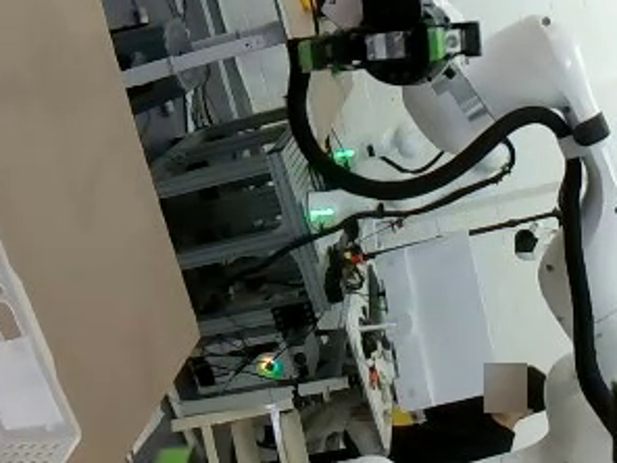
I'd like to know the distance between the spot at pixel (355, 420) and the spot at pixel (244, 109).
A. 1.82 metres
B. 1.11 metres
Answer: A.
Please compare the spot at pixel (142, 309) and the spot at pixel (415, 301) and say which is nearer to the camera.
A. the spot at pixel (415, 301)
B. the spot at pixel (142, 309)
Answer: B.
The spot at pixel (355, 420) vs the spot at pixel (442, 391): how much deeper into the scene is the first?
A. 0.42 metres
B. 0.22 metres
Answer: A.
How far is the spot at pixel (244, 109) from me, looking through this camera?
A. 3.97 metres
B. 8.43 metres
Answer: A.
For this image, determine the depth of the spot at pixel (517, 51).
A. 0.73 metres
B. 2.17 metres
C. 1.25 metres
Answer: A.
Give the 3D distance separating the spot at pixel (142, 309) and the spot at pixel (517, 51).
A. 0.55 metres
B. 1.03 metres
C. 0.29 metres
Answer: A.
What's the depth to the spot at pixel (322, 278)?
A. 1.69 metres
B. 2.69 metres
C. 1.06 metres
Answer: B.
